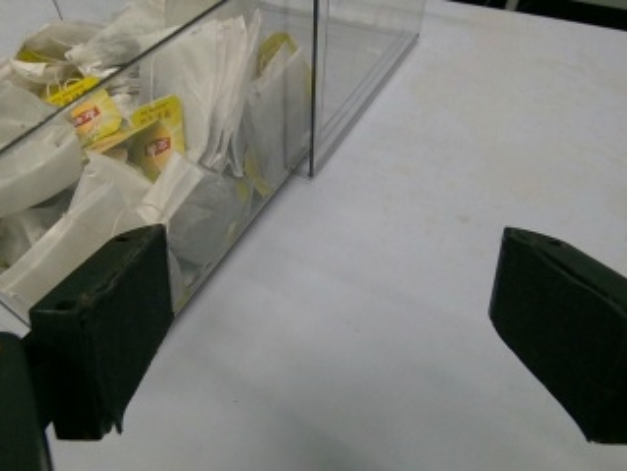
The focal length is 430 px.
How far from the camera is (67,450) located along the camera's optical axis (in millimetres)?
137

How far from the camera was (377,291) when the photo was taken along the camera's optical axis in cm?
18.1

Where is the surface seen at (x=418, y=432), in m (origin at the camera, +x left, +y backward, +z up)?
(-0.035, -0.145, -0.067)

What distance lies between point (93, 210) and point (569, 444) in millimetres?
168

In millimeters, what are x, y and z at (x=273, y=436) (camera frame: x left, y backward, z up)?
(14, -143, -68)

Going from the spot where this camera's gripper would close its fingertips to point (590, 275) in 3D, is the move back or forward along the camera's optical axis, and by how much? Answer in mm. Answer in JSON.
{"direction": "back", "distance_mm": 39}

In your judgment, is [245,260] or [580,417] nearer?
[580,417]

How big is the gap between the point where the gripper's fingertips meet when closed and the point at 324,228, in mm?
90

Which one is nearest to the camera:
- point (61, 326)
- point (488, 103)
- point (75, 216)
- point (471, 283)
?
point (61, 326)

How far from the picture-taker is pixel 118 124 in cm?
15.9

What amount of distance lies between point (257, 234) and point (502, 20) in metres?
0.303

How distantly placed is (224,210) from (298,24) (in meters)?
0.076

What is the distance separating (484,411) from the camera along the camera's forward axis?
0.150 meters

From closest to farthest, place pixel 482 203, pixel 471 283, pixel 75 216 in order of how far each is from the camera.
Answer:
pixel 75 216 → pixel 471 283 → pixel 482 203

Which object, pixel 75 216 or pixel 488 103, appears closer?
pixel 75 216

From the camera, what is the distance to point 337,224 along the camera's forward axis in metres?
0.204

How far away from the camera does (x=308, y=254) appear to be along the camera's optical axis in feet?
0.632

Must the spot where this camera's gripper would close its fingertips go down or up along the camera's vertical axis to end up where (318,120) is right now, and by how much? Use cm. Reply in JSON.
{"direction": "up", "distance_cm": 6.0}

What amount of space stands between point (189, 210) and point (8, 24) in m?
0.153

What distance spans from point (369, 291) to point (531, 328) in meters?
0.099

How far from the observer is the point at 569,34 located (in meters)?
0.344

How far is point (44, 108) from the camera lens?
0.462ft

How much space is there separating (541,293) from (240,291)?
123mm

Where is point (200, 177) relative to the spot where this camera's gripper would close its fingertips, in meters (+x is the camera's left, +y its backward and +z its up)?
(0.043, -0.032, 0.026)

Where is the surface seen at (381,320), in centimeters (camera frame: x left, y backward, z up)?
(-2.7, -17.2, -3.4)

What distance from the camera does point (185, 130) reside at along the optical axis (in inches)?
6.45

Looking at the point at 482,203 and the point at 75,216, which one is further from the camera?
the point at 482,203
